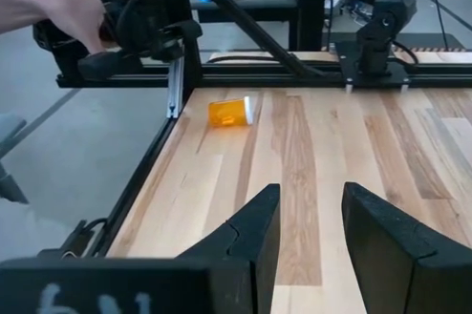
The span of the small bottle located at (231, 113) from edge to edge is 4.0cm.
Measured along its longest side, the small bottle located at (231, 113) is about 7.0cm.
